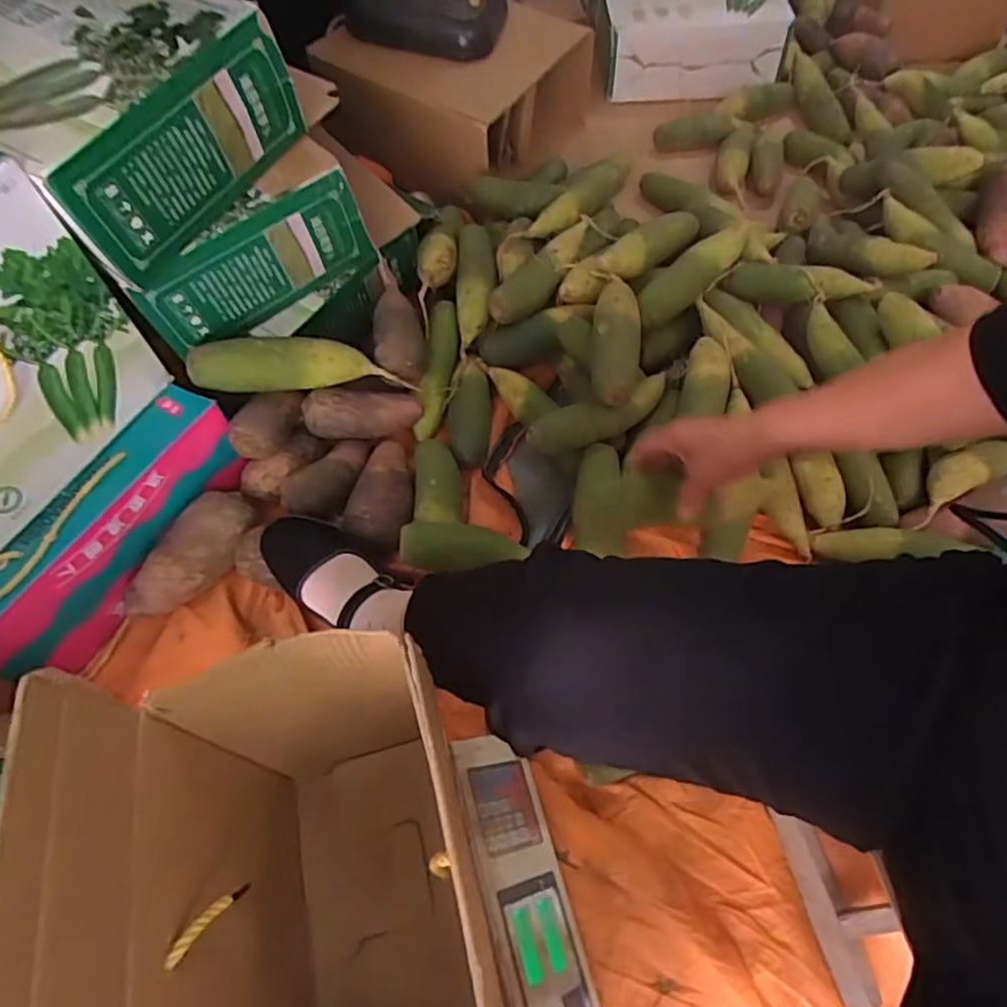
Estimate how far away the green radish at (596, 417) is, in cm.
78.9
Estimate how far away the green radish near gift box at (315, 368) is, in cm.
76.8
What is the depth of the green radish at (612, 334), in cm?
80.7
